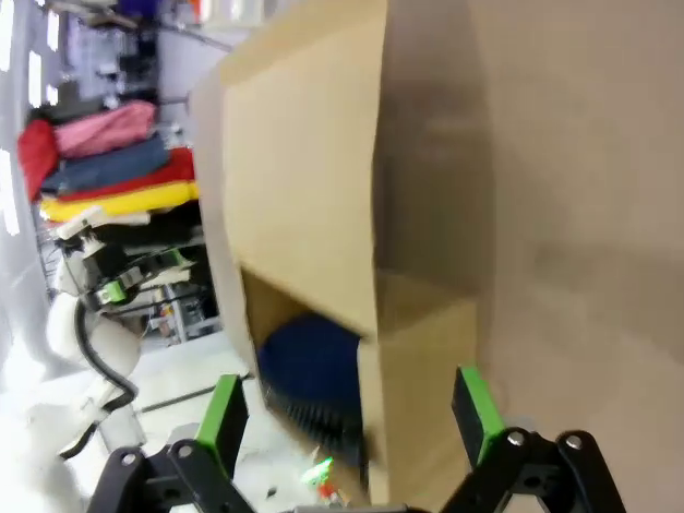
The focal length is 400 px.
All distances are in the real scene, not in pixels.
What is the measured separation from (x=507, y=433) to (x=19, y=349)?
4.79 meters

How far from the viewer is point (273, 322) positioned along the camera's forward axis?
426mm

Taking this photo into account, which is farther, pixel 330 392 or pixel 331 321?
pixel 331 321

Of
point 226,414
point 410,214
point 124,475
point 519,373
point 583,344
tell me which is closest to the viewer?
point 124,475

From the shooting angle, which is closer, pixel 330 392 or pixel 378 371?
pixel 378 371

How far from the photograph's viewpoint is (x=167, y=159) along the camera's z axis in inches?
64.33

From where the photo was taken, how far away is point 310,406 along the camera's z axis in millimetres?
285

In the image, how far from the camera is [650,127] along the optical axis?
0.432ft

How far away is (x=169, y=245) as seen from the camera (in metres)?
1.72

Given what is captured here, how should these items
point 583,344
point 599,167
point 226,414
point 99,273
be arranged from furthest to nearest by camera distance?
point 99,273 → point 583,344 → point 599,167 → point 226,414

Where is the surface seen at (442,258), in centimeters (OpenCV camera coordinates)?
(7.0, 0.1, 26.9)

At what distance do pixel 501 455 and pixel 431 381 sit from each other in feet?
0.50

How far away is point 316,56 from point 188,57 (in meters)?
4.28

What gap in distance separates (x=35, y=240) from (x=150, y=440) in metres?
5.67

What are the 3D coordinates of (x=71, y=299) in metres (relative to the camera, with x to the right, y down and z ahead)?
(-0.399, 0.061, 0.483)

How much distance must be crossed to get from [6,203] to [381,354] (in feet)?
17.75

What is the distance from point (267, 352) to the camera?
1.316ft

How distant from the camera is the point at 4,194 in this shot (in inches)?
139.39

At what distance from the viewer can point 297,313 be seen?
1.462 ft

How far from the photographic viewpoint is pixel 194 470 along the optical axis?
0.279 feet

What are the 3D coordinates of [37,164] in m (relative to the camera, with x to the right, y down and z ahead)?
(-1.364, -0.422, 1.359)

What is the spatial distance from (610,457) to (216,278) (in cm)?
80.5

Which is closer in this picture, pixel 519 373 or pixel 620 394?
pixel 620 394
